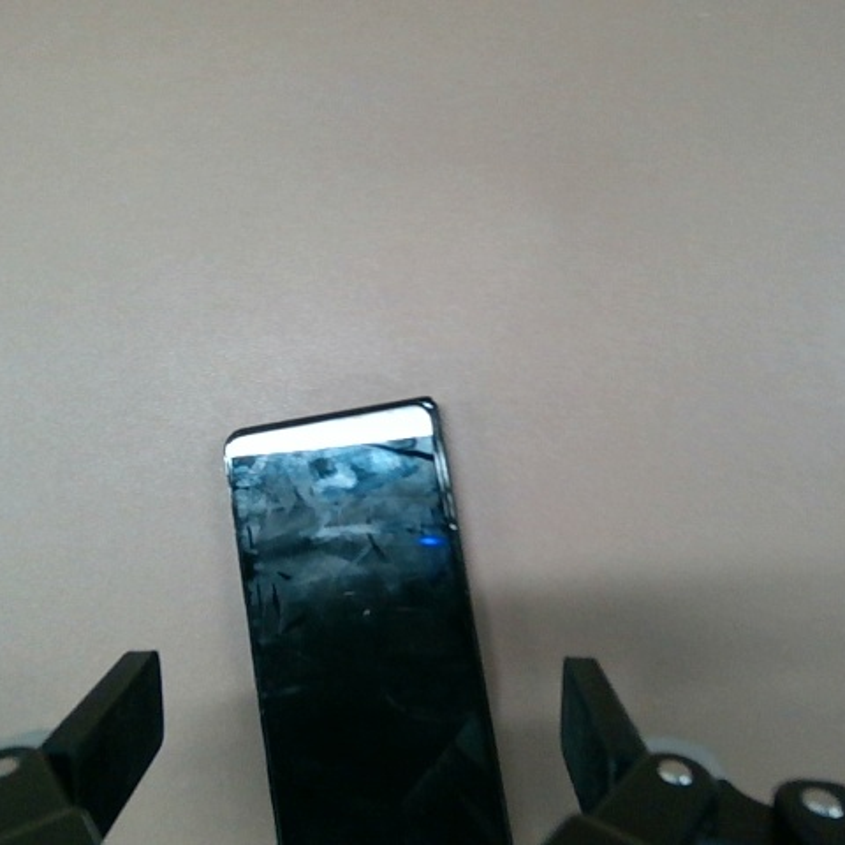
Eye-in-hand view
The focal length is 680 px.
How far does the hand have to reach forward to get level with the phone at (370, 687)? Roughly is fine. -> Roughly 4 cm ahead of the tips.
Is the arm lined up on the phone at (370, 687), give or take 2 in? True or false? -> true
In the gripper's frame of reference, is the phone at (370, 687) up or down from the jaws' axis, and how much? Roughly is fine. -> You'd move 3 cm down.
